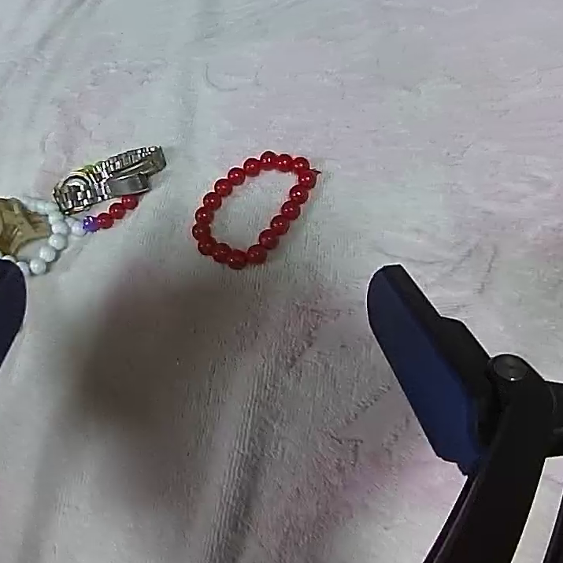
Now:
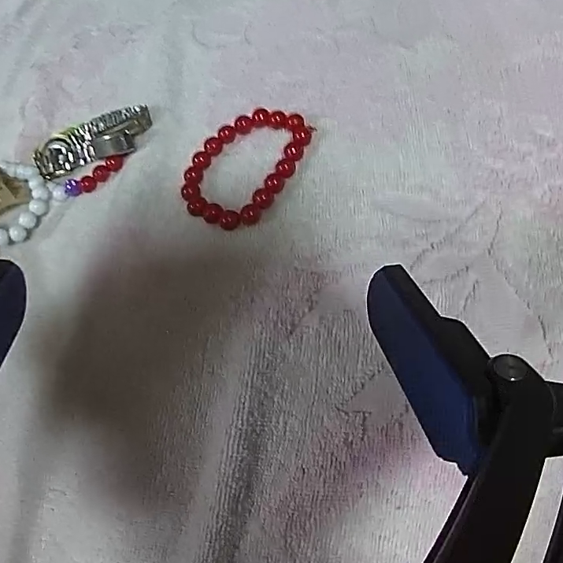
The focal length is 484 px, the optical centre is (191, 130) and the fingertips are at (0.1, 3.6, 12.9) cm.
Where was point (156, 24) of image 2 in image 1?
[170, 63]
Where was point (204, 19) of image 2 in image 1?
[216, 60]
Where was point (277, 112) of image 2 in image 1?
[284, 155]
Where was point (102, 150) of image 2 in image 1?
[118, 188]
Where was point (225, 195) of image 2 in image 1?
[234, 236]
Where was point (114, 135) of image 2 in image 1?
[129, 174]
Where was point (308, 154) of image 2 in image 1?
[312, 196]
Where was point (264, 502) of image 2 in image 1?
[262, 520]
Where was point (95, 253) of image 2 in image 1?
[111, 286]
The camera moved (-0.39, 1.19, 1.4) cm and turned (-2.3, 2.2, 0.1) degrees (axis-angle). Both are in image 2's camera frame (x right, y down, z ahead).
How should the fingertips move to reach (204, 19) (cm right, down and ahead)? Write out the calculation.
In image 1: (216, 60)
Lens distortion: too large to triangulate
Depth by eye ≈ 32.4 cm
Right of the camera ≈ 0.9 cm
Down from the camera ≈ -7.6 cm
Offset = (right, down, depth) - fingertips = (0.9, -7.6, 32.4) - (0.1, 3.6, 12.9) = (0.8, -11.2, 19.5) cm
If I closed now, would that point be between the fingertips? no
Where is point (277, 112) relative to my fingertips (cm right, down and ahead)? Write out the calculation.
In image 1: (284, 155)
Lens distortion: small
Corrected for the turn = (284, 155) rotated by (2.3, -2.2, -0.1) degrees = (265, 135)
Disparity in y = 135 - 112 = 23 px
Pixels from centre = 135 - 130 = 5 px
Depth = (focal length * move down - pixels from centre * move ahead) / disparity = (484 * 1.19 - 5 * 1.4) / 23 = (575.96 - 7) / 23 = 568.96 / 23 = 24.7 cm
Right of the camera = (x - centre x) * depth / focal length = (277 - 191) * 24.7 / 484 = 4.4 cm
Down from the camera = (y - centre y) * depth / focal length = (112 - 130) * 24.7 / 484 = -0.9 cm
Offset = (right, down, depth) - fingertips = (4.4, -0.9, 24.7) - (0.1, 3.6, 12.9) = (4.3, -4.5, 11.8) cm
If I closed now, would that point be between the fingertips? no
